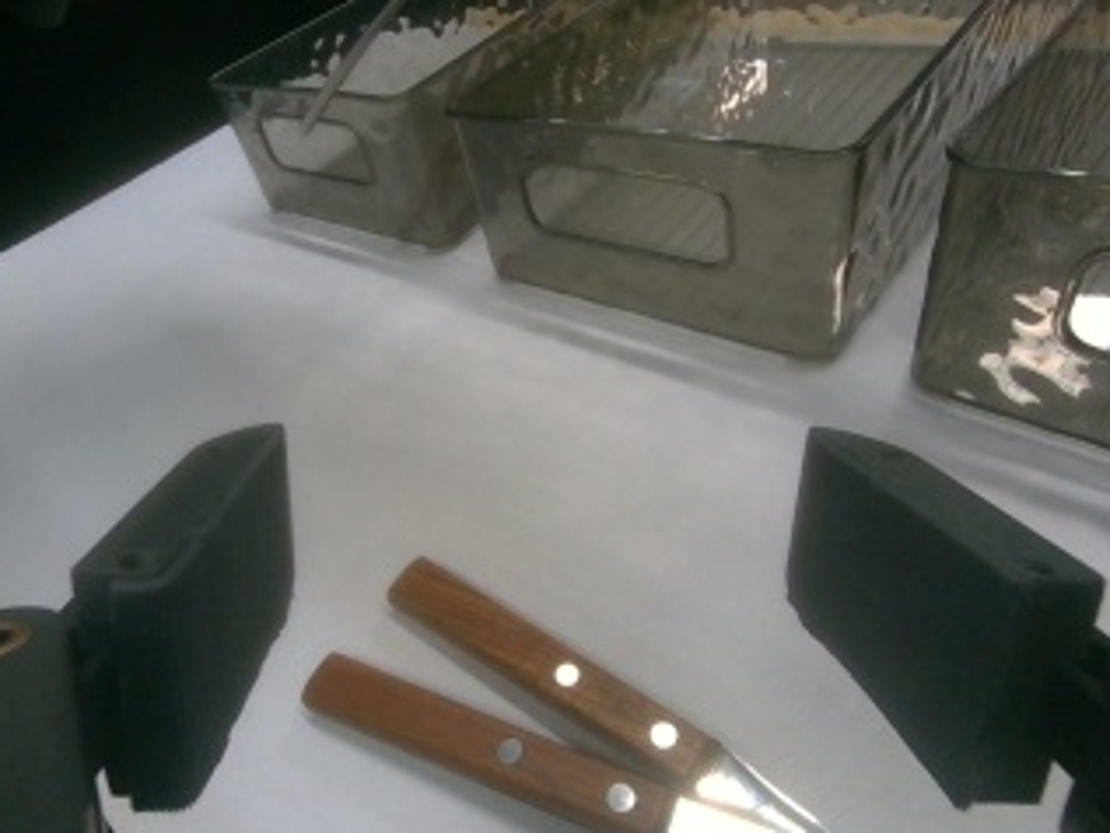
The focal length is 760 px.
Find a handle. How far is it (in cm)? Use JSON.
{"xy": [590, 792], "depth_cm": 16.2}
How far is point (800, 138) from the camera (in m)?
0.357
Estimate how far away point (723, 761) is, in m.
0.162
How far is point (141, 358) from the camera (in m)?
0.363
